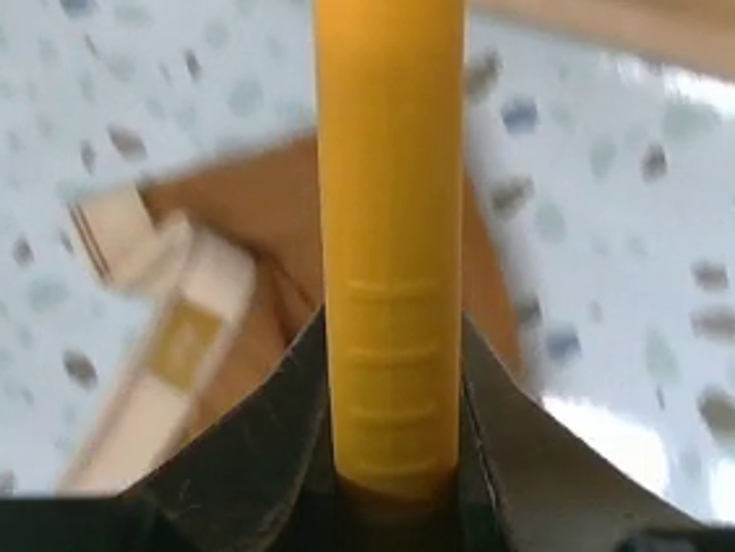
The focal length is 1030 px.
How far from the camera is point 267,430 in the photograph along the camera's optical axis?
0.097 metres

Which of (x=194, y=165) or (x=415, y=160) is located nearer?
(x=415, y=160)

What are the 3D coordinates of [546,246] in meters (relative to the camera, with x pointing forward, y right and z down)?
(0.441, 0.077, -0.013)

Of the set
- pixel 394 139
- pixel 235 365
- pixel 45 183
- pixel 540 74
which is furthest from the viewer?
pixel 45 183

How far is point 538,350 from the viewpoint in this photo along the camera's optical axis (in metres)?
0.448

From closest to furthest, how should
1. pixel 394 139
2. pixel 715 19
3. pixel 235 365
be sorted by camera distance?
pixel 394 139 → pixel 715 19 → pixel 235 365

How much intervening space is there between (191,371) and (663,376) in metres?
0.207

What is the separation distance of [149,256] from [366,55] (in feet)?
1.331

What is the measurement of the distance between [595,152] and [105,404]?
0.266 meters

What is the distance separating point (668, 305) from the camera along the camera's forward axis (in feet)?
1.410

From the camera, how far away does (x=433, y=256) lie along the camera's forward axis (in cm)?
7.9

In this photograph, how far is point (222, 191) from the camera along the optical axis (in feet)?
1.527

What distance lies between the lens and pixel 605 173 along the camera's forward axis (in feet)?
1.408

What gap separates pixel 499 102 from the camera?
43.8 centimetres

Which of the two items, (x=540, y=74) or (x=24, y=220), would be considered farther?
(x=24, y=220)

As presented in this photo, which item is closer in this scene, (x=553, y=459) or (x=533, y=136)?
(x=553, y=459)

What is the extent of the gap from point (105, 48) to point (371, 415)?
438mm

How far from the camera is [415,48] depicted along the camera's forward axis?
7.1 cm

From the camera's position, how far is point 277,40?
0.462m

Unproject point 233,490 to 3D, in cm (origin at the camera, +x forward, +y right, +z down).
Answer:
(8.3, -1.1, 1.7)

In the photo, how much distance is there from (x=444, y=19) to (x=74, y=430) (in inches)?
19.05

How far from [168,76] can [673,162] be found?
0.234 meters

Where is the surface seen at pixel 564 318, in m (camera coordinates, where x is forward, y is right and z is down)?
(0.443, 0.085, 0.018)
